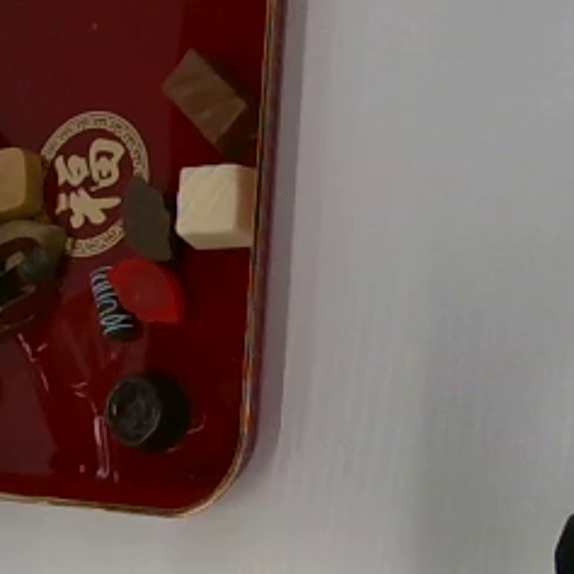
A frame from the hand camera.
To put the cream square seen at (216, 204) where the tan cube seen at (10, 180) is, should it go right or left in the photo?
Left
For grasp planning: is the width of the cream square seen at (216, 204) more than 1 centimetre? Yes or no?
Yes
